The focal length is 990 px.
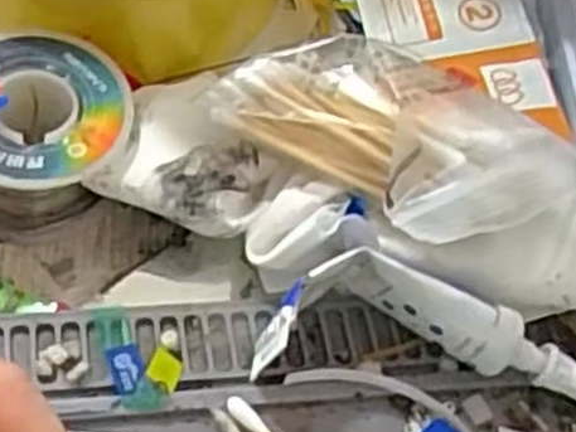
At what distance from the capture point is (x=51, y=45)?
10.79 inches

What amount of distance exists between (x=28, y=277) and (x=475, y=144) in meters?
0.125

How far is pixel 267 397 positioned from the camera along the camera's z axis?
25.7 centimetres

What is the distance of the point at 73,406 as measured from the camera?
9.59 inches

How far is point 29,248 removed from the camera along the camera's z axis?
10.77 inches

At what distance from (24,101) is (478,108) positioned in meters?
0.123

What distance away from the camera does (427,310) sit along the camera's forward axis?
0.259 meters

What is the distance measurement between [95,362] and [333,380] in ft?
0.203

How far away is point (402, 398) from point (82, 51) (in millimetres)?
130

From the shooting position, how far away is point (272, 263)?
268 mm

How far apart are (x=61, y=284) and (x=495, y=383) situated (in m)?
0.121

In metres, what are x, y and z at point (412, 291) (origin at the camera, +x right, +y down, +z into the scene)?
(0.031, 0.019, 0.258)

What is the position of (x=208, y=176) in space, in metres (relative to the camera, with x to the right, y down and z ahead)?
(-0.022, -0.011, 0.272)

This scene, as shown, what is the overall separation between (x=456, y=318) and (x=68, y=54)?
12.8 cm

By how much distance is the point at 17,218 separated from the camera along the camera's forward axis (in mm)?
272

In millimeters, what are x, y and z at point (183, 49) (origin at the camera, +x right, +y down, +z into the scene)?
(-34, -53, 312)

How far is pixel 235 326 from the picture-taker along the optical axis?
0.880ft

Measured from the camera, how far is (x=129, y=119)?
268 millimetres
